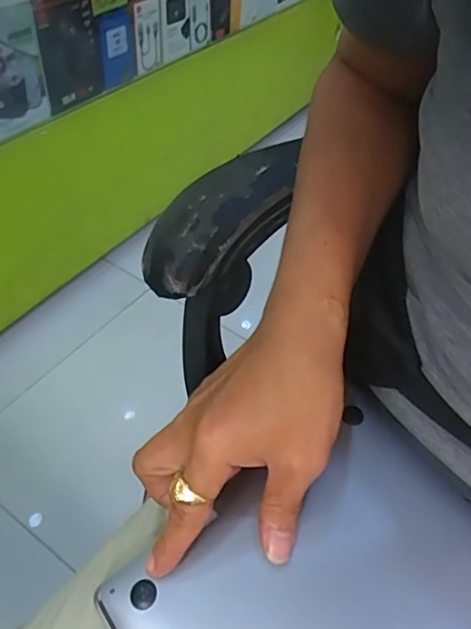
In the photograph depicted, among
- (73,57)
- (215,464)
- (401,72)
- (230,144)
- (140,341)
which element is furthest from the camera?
(230,144)

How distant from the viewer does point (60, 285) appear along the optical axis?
124.7 cm

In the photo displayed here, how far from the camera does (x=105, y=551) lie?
0.346 metres

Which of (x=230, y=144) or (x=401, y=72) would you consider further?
(x=230, y=144)

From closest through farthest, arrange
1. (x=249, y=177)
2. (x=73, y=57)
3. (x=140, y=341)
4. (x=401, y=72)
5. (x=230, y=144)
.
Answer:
1. (x=401, y=72)
2. (x=249, y=177)
3. (x=73, y=57)
4. (x=140, y=341)
5. (x=230, y=144)

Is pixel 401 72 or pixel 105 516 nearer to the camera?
pixel 401 72

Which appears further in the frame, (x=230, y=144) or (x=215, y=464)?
(x=230, y=144)

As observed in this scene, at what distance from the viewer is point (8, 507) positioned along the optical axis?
3.185 ft

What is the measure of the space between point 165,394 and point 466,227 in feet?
3.326

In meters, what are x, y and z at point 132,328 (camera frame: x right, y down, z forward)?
(-0.253, 0.034, 1.265)

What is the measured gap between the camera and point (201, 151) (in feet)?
5.004

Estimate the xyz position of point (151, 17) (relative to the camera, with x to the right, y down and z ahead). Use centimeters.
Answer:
(-18.7, -65.6, 112.1)

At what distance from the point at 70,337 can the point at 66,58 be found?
590 millimetres

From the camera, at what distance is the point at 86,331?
4.008ft

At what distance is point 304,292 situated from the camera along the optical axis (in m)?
0.307

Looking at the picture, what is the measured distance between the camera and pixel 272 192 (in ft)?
1.455

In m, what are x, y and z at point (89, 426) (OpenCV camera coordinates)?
(-0.310, 0.237, 1.105)

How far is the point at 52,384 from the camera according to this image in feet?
3.734

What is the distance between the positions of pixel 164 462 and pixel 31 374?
92.0 cm

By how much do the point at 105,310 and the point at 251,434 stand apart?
105.0cm

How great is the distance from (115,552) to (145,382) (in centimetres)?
87.6

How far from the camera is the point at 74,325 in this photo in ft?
4.001

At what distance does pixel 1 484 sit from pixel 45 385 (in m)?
0.221
